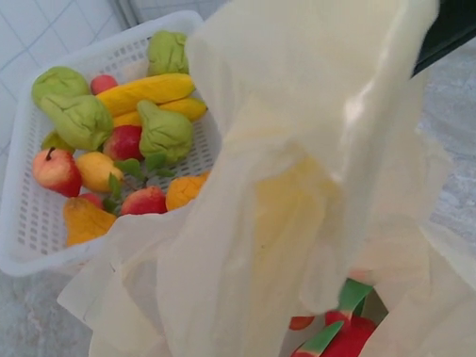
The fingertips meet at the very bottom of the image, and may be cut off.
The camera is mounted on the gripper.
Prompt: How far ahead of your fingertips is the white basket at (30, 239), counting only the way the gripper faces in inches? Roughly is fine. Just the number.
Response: 10

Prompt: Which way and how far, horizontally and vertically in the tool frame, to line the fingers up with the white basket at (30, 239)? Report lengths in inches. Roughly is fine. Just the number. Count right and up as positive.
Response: -8, -4

